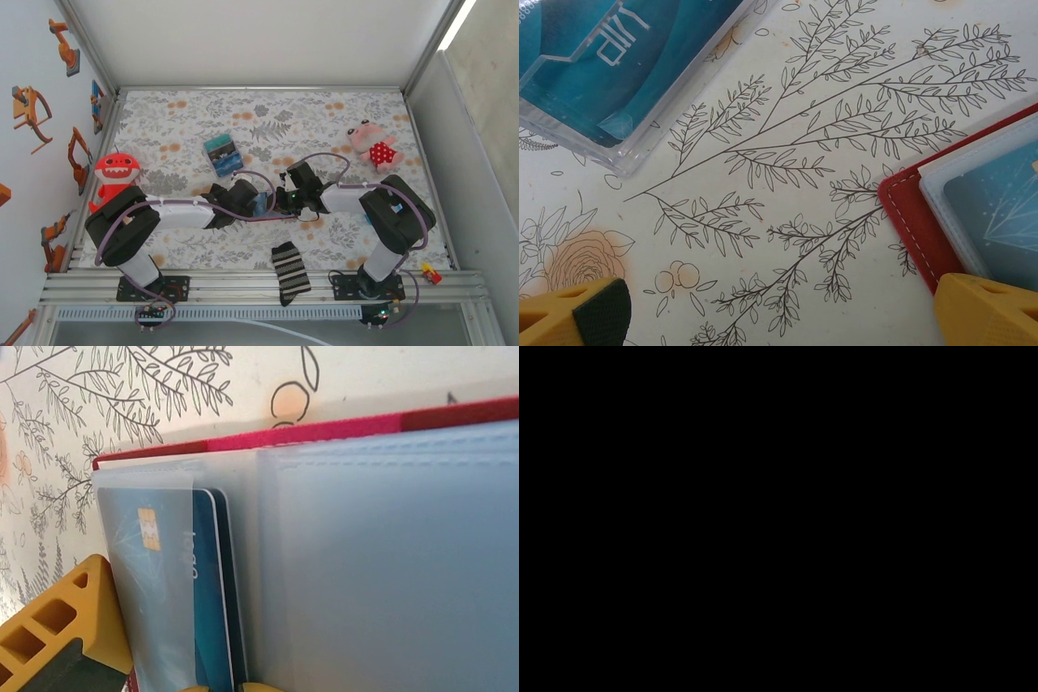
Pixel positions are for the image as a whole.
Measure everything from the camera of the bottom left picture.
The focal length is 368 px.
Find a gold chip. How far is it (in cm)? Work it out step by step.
Pixel: (146, 523)
Edges: (145, 508), (152, 549)
Apparent span = √((152 − 145)² + (549 − 508)²) = 42 px
Real span ≈ 1.1 cm
Distance from the camera = focal length × real span / apparent span = 368 × 1.1 / 42 = 9.6 cm
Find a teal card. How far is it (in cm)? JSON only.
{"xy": [209, 626], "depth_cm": 9.1}
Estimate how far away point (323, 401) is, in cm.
6.9
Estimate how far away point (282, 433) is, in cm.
7.3
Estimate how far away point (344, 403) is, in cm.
6.6
